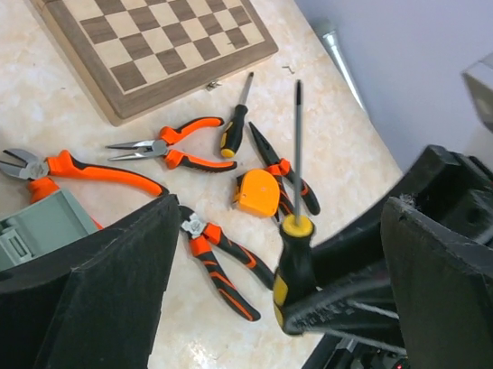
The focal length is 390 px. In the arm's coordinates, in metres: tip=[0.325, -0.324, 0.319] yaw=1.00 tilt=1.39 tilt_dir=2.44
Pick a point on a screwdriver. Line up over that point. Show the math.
Screwdriver: at (234, 130)
Where the gripper would land: (90, 295)
Offset right in the picture ≈ 0.127 m
Offset up in the picture ≈ 0.212 m
Picture right, in the arm's axes = (cos(yaw), sin(yaw)) = (cos(1.00), sin(1.00)) = (0.540, 0.841)
Picture up, in the arm's axes = (-sin(yaw), cos(yaw)) = (-0.841, 0.540)
Move = offset right · picture right + offset up · picture up = 0.127 · (0.540, 0.841) + 0.212 · (-0.841, 0.540) = (-0.110, 0.221) m
Goal = tip + move = (0.325, -0.324) + (-0.110, 0.221) = (0.215, -0.103) m
Length of the move = √((-0.110)² + 0.221²) = 0.247 m
Lined up before the move (within 0.02 m)? 0.247 ≥ 0.02, so no
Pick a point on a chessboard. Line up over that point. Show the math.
Chessboard: at (144, 5)
Where the gripper would land: (90, 295)
Offset right in the picture ≈ -0.018 m, ignoring height (the point only appears right of the landing spot because of the viewpoint)
Offset up in the picture ≈ 0.335 m
Picture right, in the arm's axes = (cos(yaw), sin(yaw)) = (cos(1.00), sin(1.00)) = (0.540, 0.841)
Picture up, in the arm's axes = (-sin(yaw), cos(yaw)) = (-0.841, 0.540)
Move = offset right · picture right + offset up · picture up = -0.018 · (0.540, 0.841) + 0.335 · (-0.841, 0.540) = (-0.291, 0.166) m
Goal = tip + move = (0.325, -0.324) + (-0.291, 0.166) = (0.034, -0.158) m
Length of the move = √((-0.291)² + 0.166²) = 0.335 m
Lined up before the move (within 0.02 m)? 0.335 ≥ 0.02, so no
